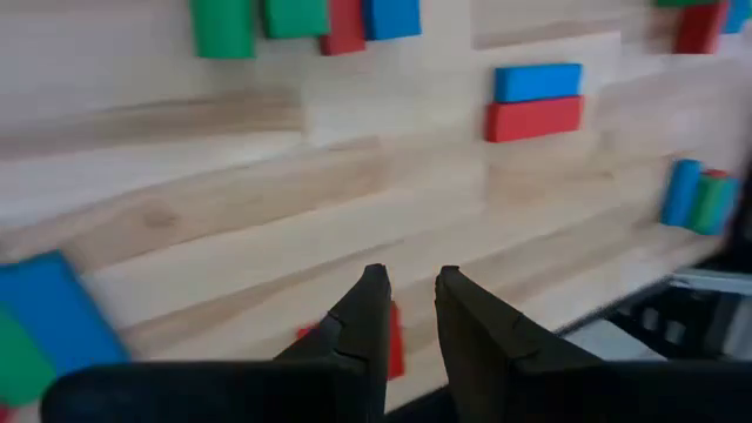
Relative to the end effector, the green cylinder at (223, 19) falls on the left.
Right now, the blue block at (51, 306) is 8.4 inches from the gripper tips.
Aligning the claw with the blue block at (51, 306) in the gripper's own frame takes 7.5 inches to the left and 2.4 inches down.
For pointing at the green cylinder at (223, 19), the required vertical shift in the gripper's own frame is up.
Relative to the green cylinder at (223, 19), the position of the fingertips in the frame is lower.
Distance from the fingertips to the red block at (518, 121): 8.9 inches.
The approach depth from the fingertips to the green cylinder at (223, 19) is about 4.1 inches.
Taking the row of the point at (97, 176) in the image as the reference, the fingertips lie below it.
